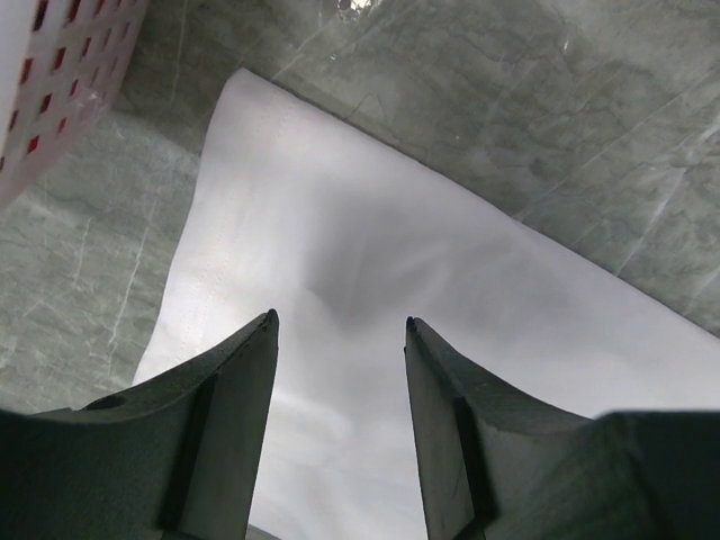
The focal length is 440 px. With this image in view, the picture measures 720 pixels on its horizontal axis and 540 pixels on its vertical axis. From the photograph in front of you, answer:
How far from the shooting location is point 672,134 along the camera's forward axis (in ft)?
0.46

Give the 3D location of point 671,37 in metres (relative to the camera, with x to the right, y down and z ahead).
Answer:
(0.093, -0.070, 0.129)

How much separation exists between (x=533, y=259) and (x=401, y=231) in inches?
2.03

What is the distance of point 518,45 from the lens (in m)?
0.13

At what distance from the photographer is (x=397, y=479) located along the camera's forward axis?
0.23 metres

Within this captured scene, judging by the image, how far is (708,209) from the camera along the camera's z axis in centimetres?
15.1

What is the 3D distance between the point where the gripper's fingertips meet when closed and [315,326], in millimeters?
44

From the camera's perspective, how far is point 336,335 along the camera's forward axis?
0.630ft

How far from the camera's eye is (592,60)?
0.439ft

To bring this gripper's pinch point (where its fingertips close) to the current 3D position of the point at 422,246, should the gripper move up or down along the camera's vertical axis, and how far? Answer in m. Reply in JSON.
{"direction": "up", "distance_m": 0.028}

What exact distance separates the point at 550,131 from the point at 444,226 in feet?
0.15

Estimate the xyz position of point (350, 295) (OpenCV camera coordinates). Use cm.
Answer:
(-0.3, 0.9, 18.2)

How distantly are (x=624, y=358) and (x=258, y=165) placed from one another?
0.17 meters

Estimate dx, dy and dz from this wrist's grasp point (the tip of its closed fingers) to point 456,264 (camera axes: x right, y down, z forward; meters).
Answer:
(0.044, -0.021, 0.021)

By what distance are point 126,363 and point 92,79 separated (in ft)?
0.47

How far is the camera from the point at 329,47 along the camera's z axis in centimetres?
13.9

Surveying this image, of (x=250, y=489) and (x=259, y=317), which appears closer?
(x=250, y=489)

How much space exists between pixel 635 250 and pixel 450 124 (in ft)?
0.27

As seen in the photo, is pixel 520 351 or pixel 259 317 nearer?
pixel 259 317

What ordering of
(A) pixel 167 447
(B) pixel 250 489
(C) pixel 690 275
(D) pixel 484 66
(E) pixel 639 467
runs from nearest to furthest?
(E) pixel 639 467
(A) pixel 167 447
(B) pixel 250 489
(D) pixel 484 66
(C) pixel 690 275

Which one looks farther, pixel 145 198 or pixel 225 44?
pixel 145 198

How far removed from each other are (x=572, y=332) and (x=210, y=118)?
162 mm

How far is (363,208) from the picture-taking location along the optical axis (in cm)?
16.3

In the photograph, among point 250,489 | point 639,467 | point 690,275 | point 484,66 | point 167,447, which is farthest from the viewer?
point 690,275

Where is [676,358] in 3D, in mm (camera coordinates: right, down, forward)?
(132, 35, 181)

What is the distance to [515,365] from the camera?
0.19 m

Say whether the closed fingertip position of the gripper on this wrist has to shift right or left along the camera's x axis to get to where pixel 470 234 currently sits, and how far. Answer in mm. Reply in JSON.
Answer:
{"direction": "right", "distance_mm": 48}
